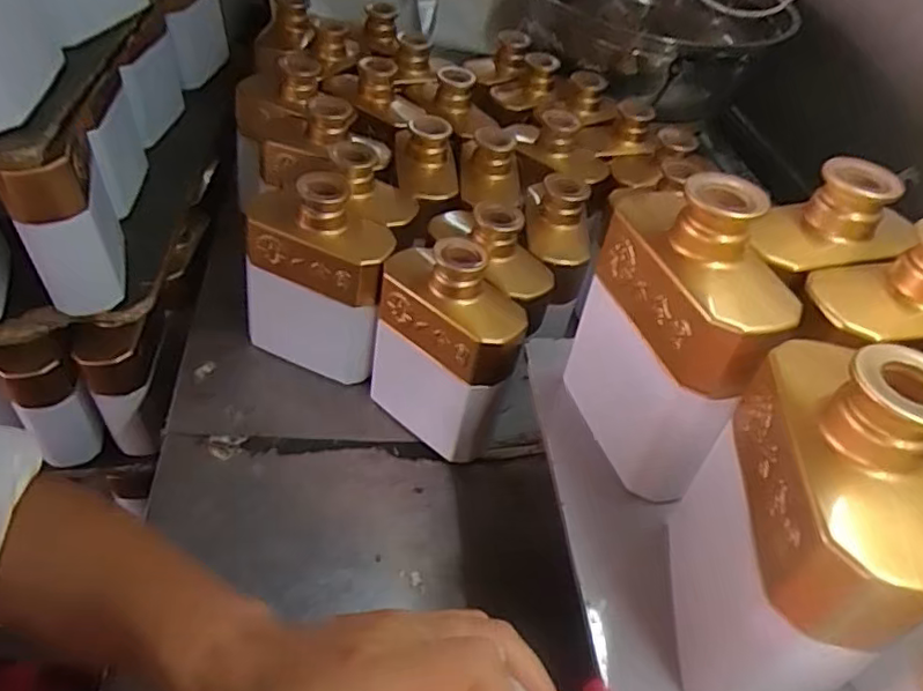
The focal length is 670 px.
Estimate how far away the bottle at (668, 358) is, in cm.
35.1
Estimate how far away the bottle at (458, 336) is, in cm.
49.6
